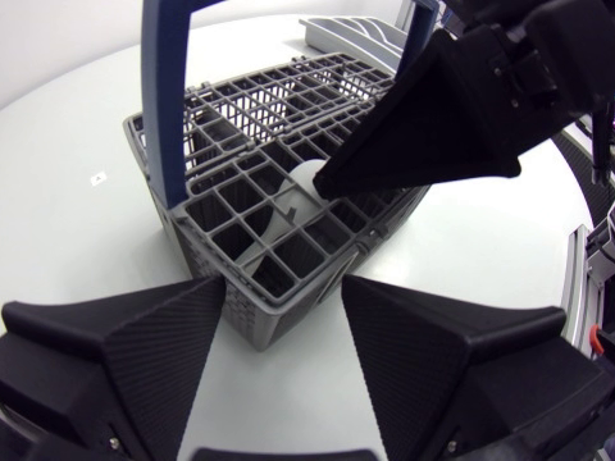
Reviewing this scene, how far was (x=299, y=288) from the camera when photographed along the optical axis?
12.0 cm

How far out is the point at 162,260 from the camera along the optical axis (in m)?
0.224

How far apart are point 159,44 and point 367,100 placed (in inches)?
6.76

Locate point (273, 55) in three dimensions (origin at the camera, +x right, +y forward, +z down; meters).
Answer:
(-0.059, 0.471, -0.327)

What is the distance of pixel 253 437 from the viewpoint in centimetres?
16.4

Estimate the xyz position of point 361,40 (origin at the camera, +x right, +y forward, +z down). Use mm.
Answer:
(121, 501, -389)

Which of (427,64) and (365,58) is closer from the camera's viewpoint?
(427,64)

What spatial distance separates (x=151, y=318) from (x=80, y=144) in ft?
1.180

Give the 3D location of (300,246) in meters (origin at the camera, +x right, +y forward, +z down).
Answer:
(-0.003, 0.138, 0.008)

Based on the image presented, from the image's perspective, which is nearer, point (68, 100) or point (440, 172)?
point (440, 172)

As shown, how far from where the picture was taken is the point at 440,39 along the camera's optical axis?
6.0cm

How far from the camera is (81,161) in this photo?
26.0cm

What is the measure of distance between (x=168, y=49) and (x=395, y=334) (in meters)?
0.103

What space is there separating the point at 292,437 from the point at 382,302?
0.523 feet

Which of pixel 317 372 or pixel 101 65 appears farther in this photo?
pixel 101 65

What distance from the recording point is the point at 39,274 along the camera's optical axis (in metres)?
0.182

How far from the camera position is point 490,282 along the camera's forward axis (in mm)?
275

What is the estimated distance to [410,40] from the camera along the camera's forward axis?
191 millimetres

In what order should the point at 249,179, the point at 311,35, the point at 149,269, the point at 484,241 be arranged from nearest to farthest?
the point at 249,179 < the point at 149,269 < the point at 484,241 < the point at 311,35

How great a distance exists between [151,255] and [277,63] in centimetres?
40.3

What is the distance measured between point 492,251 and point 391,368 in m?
0.304

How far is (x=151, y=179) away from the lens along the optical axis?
11.6 cm

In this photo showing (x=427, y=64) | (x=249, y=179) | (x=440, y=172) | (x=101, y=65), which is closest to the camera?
(x=427, y=64)
